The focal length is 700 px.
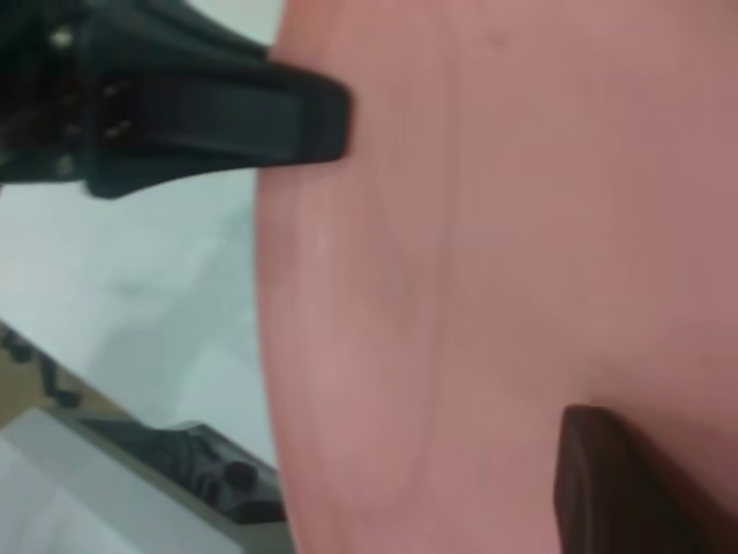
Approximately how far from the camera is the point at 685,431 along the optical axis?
110 mm

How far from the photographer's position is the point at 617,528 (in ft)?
0.29

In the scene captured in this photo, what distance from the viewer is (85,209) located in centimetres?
63.2

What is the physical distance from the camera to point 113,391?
54.8 centimetres

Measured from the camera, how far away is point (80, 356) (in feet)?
1.93

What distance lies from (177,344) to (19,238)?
295 mm

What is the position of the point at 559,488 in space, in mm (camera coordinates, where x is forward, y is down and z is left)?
(126, 37, -35)

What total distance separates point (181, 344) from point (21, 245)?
291 millimetres

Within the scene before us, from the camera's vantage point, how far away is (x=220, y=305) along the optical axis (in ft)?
1.60

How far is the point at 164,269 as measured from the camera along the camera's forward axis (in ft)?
1.77

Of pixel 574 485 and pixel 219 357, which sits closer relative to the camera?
pixel 574 485

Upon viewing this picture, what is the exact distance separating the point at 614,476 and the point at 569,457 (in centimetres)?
2.0

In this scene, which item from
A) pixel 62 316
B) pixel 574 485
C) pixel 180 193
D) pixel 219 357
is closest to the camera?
pixel 574 485

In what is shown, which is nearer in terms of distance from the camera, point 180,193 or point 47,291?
point 180,193

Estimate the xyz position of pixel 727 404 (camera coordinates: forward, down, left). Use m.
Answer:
(0.103, 0.018, -0.053)

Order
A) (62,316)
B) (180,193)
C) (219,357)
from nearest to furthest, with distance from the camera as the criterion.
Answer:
(219,357) → (180,193) → (62,316)

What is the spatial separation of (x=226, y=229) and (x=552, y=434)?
39.1cm

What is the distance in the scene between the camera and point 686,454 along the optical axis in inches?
4.36

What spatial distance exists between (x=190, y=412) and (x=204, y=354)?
0.04 m

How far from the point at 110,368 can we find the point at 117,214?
0.434 feet

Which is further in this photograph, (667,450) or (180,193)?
(180,193)

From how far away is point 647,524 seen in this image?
3.47 inches

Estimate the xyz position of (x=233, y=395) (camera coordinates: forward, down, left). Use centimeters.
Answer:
(46.3, 7.4, 8.5)
